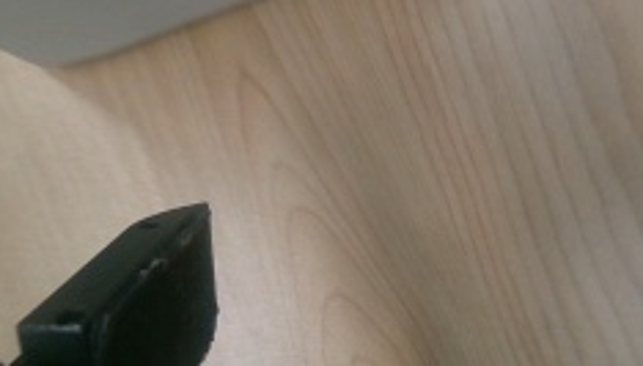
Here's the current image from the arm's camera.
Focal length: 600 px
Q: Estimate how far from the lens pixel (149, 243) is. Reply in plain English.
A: By my estimate, pixel (149, 243) is 8.4cm from the camera.
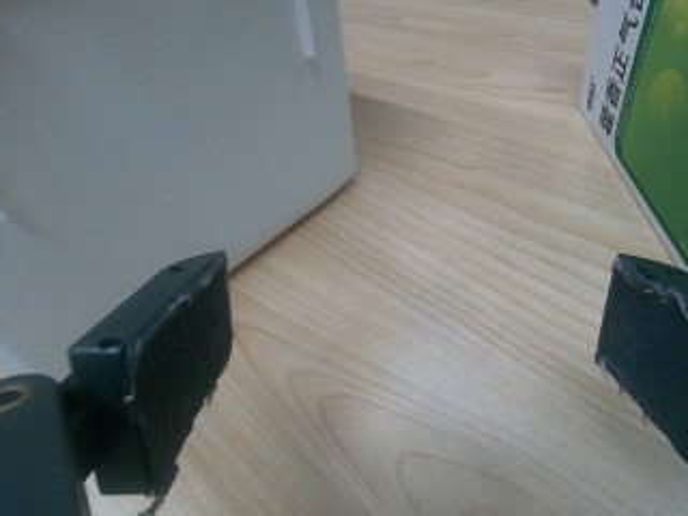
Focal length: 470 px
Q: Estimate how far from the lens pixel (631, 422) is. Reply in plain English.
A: By my estimate, pixel (631, 422) is 12.5cm from the camera.
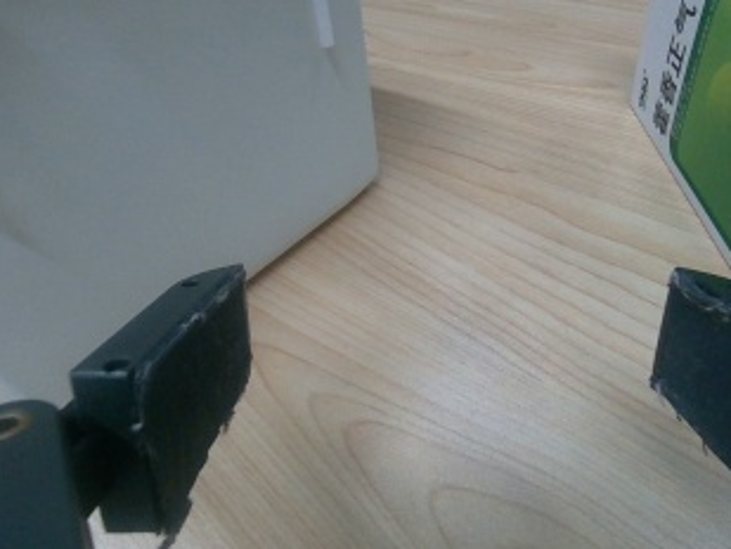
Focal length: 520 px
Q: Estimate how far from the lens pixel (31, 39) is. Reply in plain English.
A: By my estimate, pixel (31, 39) is 11.1cm from the camera.
